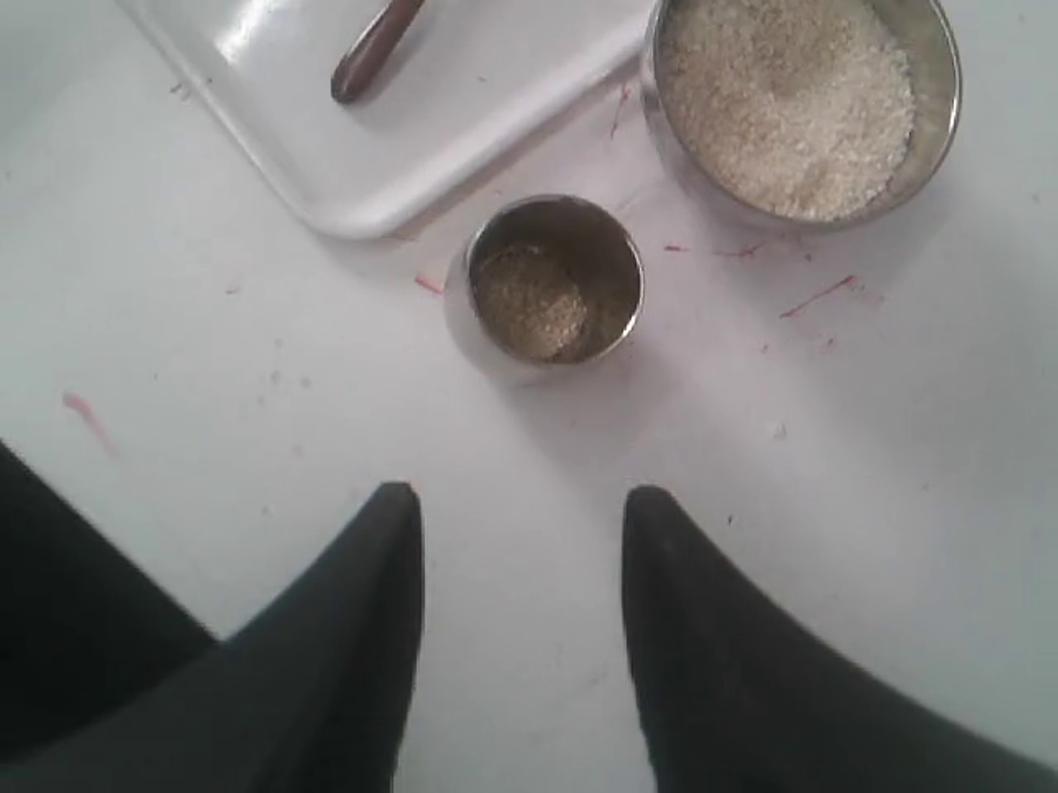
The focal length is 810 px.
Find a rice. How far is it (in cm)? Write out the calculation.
Pixel: (787, 91)
Opposite edges: (668, 110), (913, 110)
Size in the image = 913 - 668 = 245 px
Physical size ≈ 11.4 cm
Distance = focal length × physical size / size in the image = 810 × 11.4 / 245 = 37.7 cm
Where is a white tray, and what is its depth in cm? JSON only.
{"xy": [483, 70], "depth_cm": 40.2}
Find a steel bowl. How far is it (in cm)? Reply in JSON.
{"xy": [919, 25], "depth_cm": 37.0}
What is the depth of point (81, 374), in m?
0.359
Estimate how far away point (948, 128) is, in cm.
36.1
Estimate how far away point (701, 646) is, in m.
0.079
